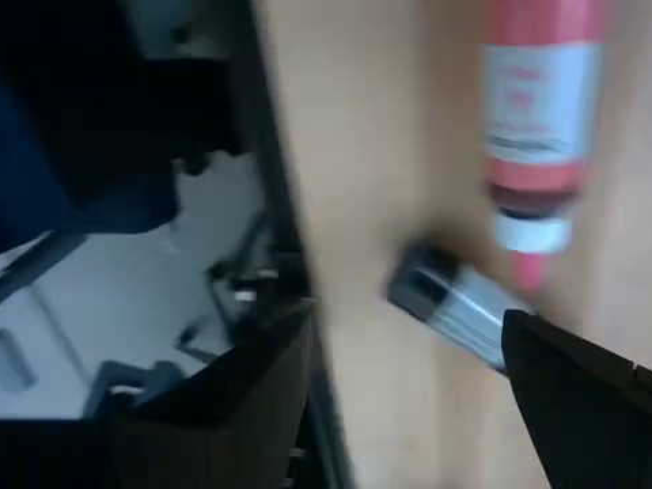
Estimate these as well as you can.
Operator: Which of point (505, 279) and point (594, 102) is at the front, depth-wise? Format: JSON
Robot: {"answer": "point (594, 102)"}
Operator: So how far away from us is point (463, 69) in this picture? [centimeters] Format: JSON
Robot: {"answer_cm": 16.3}
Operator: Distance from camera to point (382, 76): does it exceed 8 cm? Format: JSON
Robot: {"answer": true}
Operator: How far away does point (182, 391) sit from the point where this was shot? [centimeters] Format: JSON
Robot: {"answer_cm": 6.7}
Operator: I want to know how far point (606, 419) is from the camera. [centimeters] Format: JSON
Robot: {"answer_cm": 6.2}
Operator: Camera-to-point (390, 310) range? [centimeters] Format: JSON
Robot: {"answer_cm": 24.1}
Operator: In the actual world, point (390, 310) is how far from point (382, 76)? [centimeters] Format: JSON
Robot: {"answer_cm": 12.3}
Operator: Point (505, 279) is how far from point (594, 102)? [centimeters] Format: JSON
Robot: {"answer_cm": 8.7}
